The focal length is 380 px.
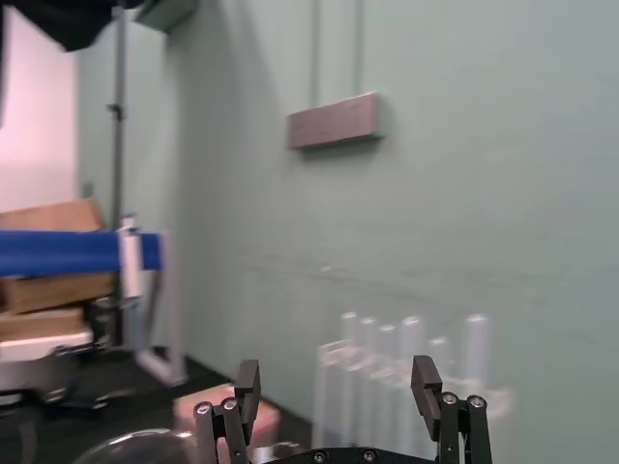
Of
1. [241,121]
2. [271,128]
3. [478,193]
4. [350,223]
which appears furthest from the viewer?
[241,121]

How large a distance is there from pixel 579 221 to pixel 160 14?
1.546 m

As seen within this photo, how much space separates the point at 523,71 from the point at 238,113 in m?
0.814

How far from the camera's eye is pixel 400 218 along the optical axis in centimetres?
78.0

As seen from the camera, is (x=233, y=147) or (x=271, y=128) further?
(x=233, y=147)

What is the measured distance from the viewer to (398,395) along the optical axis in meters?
0.302

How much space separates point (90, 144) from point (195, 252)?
1.415 metres

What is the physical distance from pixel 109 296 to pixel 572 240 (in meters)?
1.904

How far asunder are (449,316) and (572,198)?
0.283m

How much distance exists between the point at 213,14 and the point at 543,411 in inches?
56.21

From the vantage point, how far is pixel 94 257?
2.044 feet

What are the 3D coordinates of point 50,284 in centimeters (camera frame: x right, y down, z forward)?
(-116.9, 20.7, 168.0)

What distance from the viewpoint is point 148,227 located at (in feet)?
5.445

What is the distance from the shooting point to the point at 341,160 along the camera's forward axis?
2.914 feet

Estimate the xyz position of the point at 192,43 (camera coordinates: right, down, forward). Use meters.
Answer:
(-0.440, -0.715, 1.382)

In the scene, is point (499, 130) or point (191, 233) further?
point (191, 233)

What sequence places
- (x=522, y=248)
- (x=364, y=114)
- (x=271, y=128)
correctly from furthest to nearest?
(x=271, y=128), (x=364, y=114), (x=522, y=248)

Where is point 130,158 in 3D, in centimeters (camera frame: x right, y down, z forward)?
(-87.6, -38.4, 181.0)

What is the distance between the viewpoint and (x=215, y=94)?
1.277m

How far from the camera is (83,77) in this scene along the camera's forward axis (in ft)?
7.684

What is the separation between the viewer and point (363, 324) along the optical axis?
33.6cm

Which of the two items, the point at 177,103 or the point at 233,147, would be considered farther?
the point at 177,103

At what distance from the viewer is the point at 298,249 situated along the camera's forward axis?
99.3 cm
